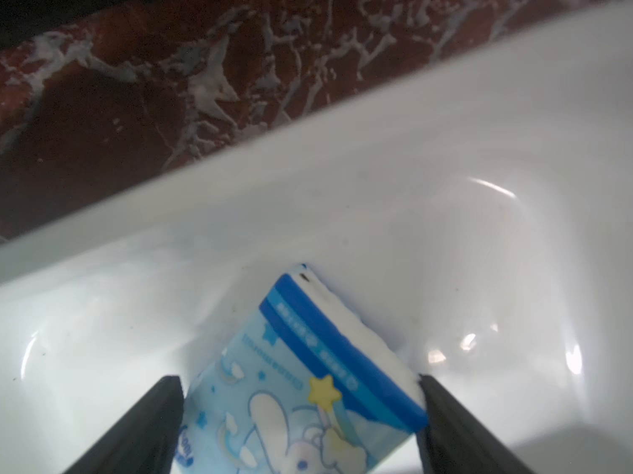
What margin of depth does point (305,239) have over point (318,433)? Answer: Approx. 2.1 cm
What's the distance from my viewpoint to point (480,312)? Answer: Approx. 10.3 cm
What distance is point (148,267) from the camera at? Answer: Approx. 10.8 cm
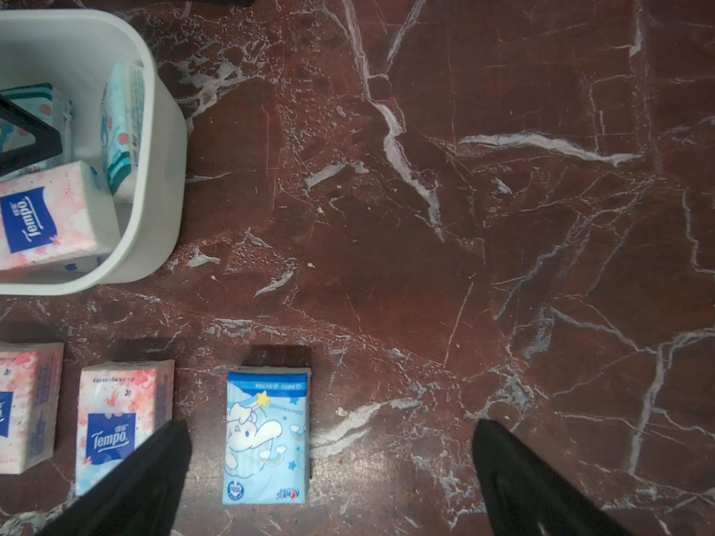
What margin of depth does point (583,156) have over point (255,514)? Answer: Approx. 3.4 cm
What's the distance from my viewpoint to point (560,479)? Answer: Approx. 7.4 cm
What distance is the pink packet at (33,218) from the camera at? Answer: Approx. 16.2 cm
